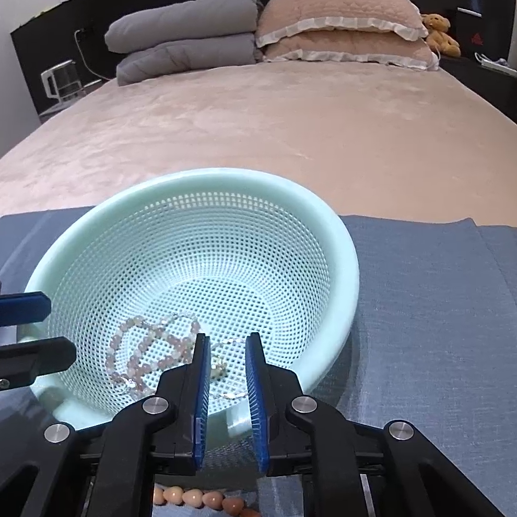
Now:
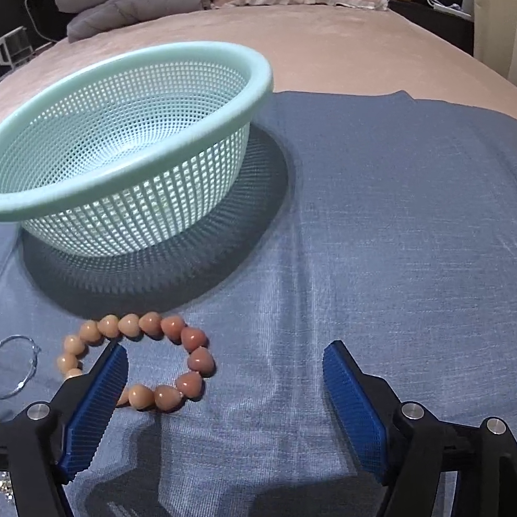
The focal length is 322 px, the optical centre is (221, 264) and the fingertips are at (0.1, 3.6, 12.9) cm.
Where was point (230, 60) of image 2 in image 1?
[305, 212]
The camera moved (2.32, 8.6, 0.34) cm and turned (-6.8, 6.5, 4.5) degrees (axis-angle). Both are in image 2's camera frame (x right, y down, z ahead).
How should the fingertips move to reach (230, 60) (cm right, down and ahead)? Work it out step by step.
Match in image 1: (305, 212)
Lens distortion: too large to triangulate
Depth ≈ 19.2 cm
Right of the camera ≈ 0.7 cm
Down from the camera ≈ -14.2 cm
Offset = (right, down, depth) - fingertips = (0.7, -14.2, 19.2) - (0.1, 3.6, 12.9) = (0.6, -17.8, 6.3) cm
Is that point where the fingertips would close? no
